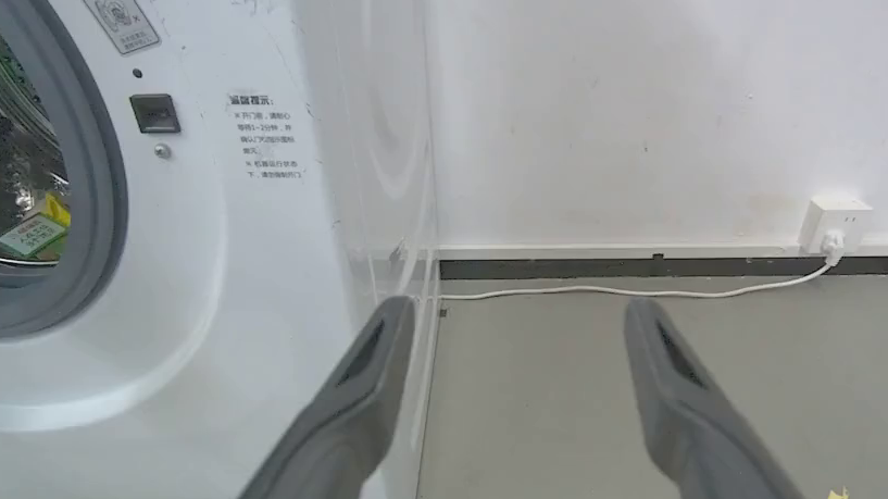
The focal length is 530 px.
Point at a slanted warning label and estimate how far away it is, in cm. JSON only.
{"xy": [102, 2], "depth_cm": 26.3}
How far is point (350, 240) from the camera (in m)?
0.336
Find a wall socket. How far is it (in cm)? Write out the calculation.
Pixel: (837, 212)
Opposite edges: (803, 225), (866, 225)
Size in pixels = 866 - 803 = 63 px
True size ~ 10.6 cm
Distance = focal length * true size / size in pixels = 530 * 10.6 / 63 = 89.2 cm
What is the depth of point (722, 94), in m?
0.805
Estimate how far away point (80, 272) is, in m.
0.354
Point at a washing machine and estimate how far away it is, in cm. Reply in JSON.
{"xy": [122, 92], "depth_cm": 29.0}
